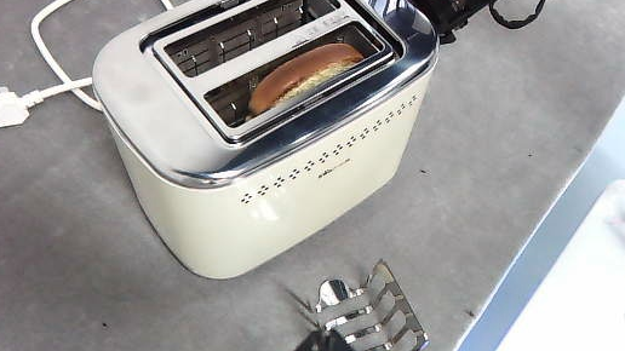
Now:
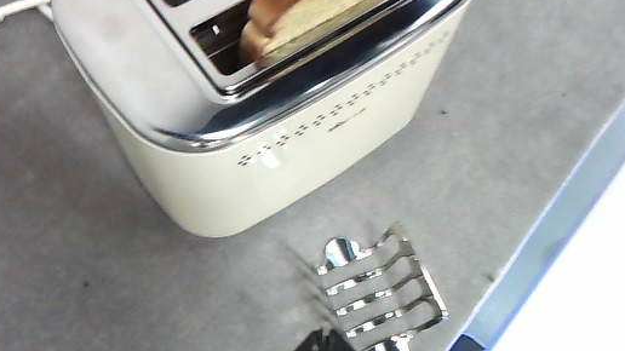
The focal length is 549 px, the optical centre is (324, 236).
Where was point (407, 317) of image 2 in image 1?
[395, 349]
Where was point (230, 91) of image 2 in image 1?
[235, 140]
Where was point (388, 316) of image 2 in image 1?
[378, 349]
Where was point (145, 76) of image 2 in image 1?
[166, 130]
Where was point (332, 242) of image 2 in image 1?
[326, 283]
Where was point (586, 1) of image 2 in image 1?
[545, 78]
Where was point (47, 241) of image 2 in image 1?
[72, 286]
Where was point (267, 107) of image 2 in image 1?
[265, 151]
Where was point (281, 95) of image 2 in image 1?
[277, 142]
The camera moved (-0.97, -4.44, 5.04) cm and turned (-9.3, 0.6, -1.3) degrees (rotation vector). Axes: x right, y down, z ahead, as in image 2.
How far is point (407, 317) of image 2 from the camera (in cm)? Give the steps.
In image 1: (395, 349)
Lens distortion: small
Corrected for the turn = (395, 349) rotated by (9.3, -0.6, 1.3) degrees = (386, 260)
Disparity in y = 260 - 317 = -57 px
Pixels from centre = 260 - 236 = 24 px
Depth = (focal length * move down - pixels from centre * move ahead) / disparity = (549 * (-4.44) - 24 * 5.04) / (-57) = (-2437.56 - 120.96) / (-57) = -2558.52 / (-57) = 44.9 cm
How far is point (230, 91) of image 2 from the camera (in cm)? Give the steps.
In image 1: (235, 140)
Lens distortion: small
Corrected for the turn = (235, 140) rotated by (9.3, -0.6, 1.3) degrees = (228, 42)
Disparity in y = 42 - 91 = -49 px
Pixels from centre = 42 - 236 = -194 px
Depth = (focal length * move down - pixels from centre * move ahead) / disparity = (549 * (-4.44) - (-194) * 5.04) / (-49) = (-2437.56 - (-977.76)) / (-49) = -1459.8 / (-49) = 29.8 cm
